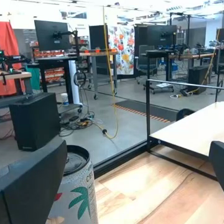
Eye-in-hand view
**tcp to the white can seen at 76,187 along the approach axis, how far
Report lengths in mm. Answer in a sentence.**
To be level with the white can seen at 76,187, the gripper must still advance 41 mm.

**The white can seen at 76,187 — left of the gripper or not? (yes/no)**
yes

